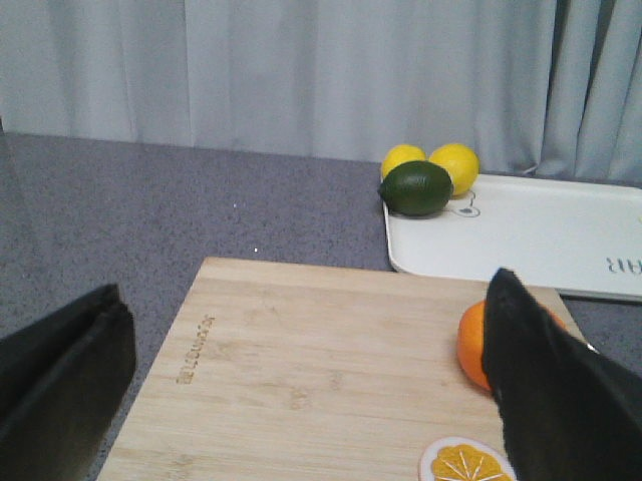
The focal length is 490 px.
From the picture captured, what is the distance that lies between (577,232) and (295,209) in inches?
13.36

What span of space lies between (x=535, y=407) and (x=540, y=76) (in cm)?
68.8

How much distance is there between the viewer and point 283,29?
2.213 ft

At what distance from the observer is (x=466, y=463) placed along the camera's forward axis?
296mm

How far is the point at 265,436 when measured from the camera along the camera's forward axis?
307 mm

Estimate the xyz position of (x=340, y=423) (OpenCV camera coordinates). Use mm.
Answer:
(12, 132, 318)

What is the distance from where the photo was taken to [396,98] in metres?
0.715

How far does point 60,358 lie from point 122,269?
42.7cm

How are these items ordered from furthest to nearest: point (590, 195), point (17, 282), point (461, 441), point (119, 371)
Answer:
point (590, 195), point (17, 282), point (461, 441), point (119, 371)

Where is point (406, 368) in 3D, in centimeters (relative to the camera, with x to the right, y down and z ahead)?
(6.3, 11.1, 36.4)

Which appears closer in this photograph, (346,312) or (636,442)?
(636,442)

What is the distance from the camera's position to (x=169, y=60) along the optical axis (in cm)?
70.2

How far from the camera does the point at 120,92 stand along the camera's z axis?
0.731 metres

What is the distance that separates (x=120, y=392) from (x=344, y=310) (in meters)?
0.332

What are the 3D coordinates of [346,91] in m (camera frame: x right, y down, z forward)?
(0.036, -0.184, 0.714)

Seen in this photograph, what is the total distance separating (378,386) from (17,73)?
0.704 metres

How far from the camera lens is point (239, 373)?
0.349 m

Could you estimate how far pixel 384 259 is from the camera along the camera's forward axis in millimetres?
520

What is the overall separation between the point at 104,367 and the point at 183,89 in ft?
2.265

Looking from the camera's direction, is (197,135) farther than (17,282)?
Yes

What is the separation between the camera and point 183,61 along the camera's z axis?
27.60 inches

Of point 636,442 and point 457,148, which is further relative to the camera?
point 457,148

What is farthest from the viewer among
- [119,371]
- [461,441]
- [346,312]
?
[346,312]
